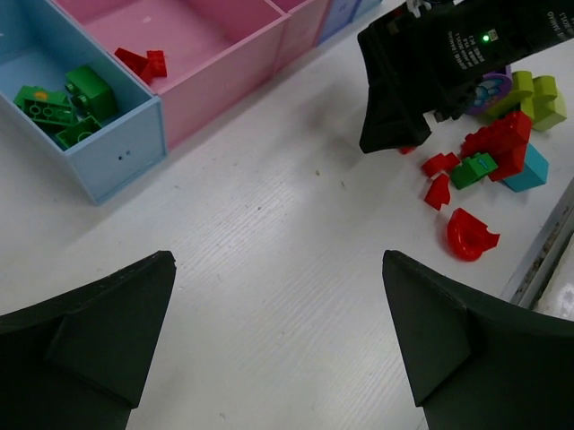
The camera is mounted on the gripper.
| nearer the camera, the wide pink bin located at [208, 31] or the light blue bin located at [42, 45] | the light blue bin |
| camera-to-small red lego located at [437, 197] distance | 14 inches |
